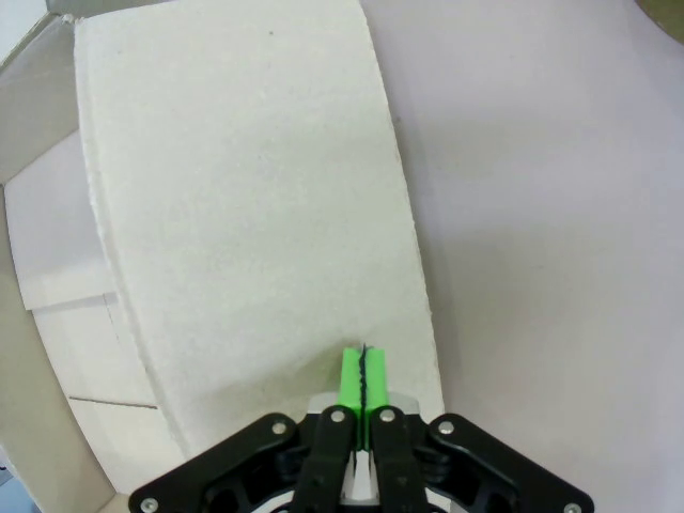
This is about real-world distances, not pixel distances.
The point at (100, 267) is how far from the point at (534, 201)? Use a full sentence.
As the crow flies, the point at (534, 201) to the point at (100, 267) is 28.1 centimeters.
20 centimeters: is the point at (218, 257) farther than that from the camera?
No
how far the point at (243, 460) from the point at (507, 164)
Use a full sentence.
The distance of the point at (243, 460) from the point at (507, 164) is about 17.0 centimeters.
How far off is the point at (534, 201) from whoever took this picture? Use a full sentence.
In camera coordinates, the point at (534, 201) has a depth of 17.3 centimeters.
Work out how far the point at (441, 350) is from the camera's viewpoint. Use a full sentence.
From the lens, the point at (441, 350) is about 20.2 centimeters away.
